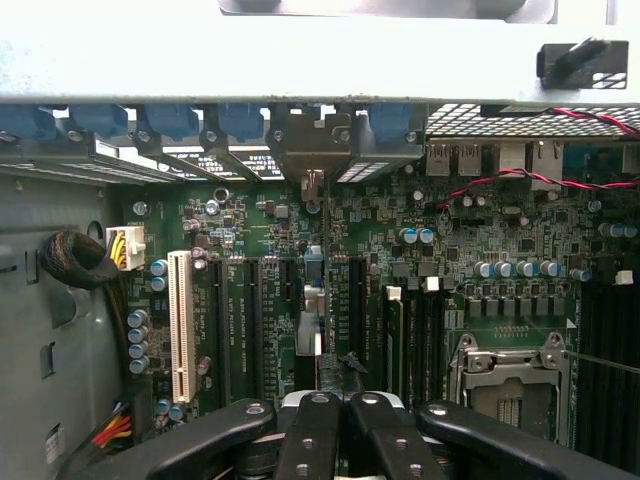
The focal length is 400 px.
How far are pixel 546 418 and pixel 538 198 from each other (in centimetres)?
13.8

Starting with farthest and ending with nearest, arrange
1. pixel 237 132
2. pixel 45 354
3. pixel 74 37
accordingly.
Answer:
pixel 45 354
pixel 237 132
pixel 74 37

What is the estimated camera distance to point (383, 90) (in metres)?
0.081

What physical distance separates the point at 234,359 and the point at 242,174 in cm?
11.3

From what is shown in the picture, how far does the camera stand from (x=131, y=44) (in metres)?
0.078

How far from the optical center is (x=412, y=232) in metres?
0.228

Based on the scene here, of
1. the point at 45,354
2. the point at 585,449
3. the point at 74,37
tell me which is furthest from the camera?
the point at 585,449

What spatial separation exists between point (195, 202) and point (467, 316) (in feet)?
0.578

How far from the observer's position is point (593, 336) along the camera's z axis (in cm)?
24.2

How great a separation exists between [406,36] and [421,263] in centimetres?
16.9

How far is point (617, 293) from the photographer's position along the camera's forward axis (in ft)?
0.780

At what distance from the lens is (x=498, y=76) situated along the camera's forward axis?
81 millimetres

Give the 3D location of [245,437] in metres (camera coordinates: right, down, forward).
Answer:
(-0.017, 0.045, 0.091)

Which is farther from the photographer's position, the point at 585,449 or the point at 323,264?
the point at 585,449

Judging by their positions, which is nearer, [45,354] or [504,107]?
[504,107]

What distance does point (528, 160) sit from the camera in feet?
0.679

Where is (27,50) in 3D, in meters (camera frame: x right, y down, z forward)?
(-0.058, -0.039, 0.078)

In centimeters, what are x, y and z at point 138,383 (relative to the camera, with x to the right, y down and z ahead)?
(-10.6, 8.1, 22.8)

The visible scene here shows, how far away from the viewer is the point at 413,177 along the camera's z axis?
0.227 metres

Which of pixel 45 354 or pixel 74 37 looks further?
pixel 45 354

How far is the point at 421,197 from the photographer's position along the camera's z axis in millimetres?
224

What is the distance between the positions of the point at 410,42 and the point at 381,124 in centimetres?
3.2

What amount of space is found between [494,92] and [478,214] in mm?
163
